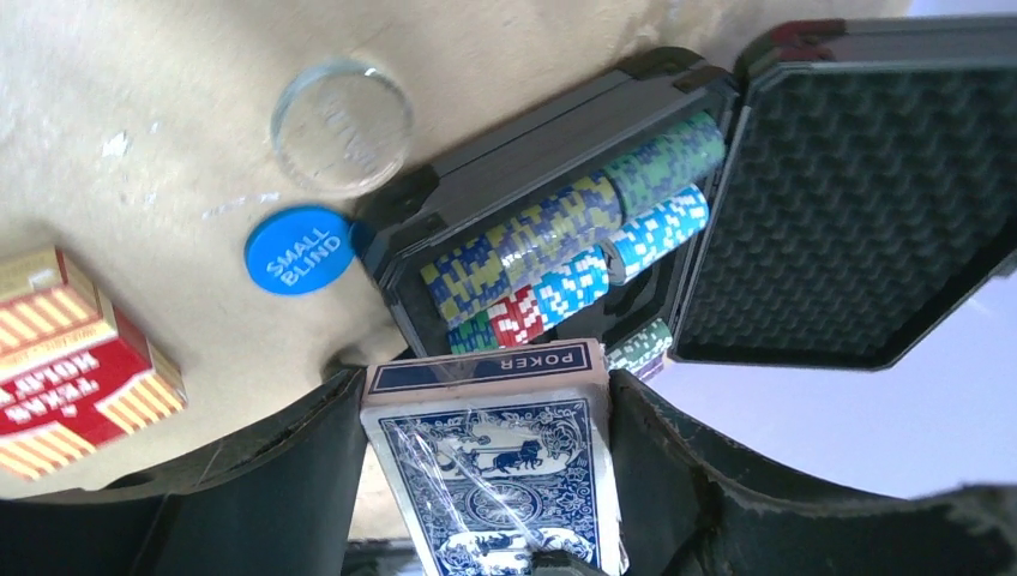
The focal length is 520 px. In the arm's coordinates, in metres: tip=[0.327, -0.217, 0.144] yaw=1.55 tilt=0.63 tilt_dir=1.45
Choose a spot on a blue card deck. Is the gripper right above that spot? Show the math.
Blue card deck: at (485, 423)
Going straight down, the gripper lands at: (489, 380)
Gap right in the picture ≈ -0.010 m
Gap up in the picture ≈ 0.007 m (measured parallel to the ground, though from here the point appears below the landing spot)
Picture right, in the arm's axes = (cos(yaw), sin(yaw)) = (cos(1.55), sin(1.55)) = (0.021, 1.000)
Picture up, in the arm's axes = (-sin(yaw), cos(yaw)) = (-1.000, 0.021)
Move = gap right × picture right + gap up × picture up = -0.010 × (0.021, 1.000) + 0.007 × (-1.000, 0.021) = (-0.007, -0.010) m
New position = tip + move = (0.327, -0.217) + (-0.007, -0.010) = (0.320, -0.227) m
Length of the move = √((-0.007)² + (-0.010)²) = 0.012 m
Lined up (within 0.02 m)? 0.012 < 0.02, so yes
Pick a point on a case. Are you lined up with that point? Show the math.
Case: at (859, 233)
Going straight down, the gripper lands at: (489, 380)
Gap right in the picture ≈ 0.325 m
Gap up in the picture ≈ -0.130 m (measured parallel to the ground, though from here the point appears above the landing spot)
Picture right, in the arm's axes = (cos(yaw), sin(yaw)) = (cos(1.55), sin(1.55)) = (0.021, 1.000)
Picture up, in the arm's axes = (-sin(yaw), cos(yaw)) = (-1.000, 0.021)
Move = gap right × picture right + gap up × picture up = 0.325 × (0.021, 1.000) + (-0.130) × (-1.000, 0.021) = (0.137, 0.322) m
New position = tip + move = (0.327, -0.217) + (0.137, 0.322) = (0.464, 0.105) m
Length of the move = √(0.137² + 0.322²) = 0.350 m
Lined up (within 0.02 m)? 0.350 ≥ 0.02, so no
